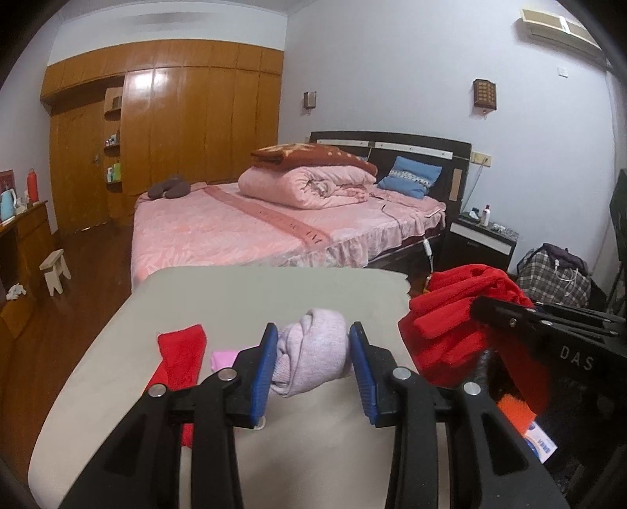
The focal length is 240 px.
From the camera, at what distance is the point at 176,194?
148.4cm

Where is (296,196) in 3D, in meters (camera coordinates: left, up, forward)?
(0.082, 0.346, 1.141)

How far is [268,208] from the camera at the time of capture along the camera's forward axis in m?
1.193

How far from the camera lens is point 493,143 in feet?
4.026

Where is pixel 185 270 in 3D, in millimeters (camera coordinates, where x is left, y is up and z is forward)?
(285, -9, 484)

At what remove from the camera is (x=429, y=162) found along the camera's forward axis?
1.656 metres

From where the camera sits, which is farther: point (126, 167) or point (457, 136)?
point (126, 167)

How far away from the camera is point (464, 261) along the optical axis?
1.373m

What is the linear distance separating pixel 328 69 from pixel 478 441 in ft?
10.596

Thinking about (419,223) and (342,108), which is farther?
(342,108)

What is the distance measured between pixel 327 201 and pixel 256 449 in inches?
47.45

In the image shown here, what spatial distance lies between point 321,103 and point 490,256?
2498 millimetres

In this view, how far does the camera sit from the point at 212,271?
1.613ft

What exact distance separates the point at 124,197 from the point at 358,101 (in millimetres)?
2988

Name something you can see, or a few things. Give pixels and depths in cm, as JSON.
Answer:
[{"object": "grey-covered table", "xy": [235, 290], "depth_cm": 44.2}, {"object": "bunched pale pink knit cloth", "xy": [314, 360], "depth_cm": 11.3}]

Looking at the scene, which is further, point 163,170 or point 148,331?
point 163,170

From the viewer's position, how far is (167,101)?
203.2cm

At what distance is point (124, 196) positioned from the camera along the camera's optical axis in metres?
2.229
